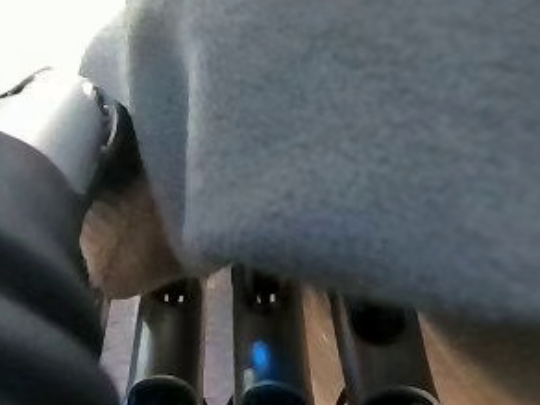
Q1. what is distance between the cushion @ (x=537, y=36) and the surface at (x=317, y=24)
A1. roughly 0.9 inches

Q2. What's the depth to the cushion @ (x=537, y=36)?
A2. roughly 2.3 inches

Q3. For this image, determine the depth of the surface at (x=498, y=261).
A3. roughly 2.2 inches

Q4. Compute the depth of the surface at (x=420, y=280) in camera coordinates.
A4. roughly 2.3 inches

Q5. what is distance of the surface at (x=233, y=132) to the camera
A5. roughly 2.7 inches

Q6. please estimate depth for the surface at (x=241, y=43)
A6. roughly 2.7 inches

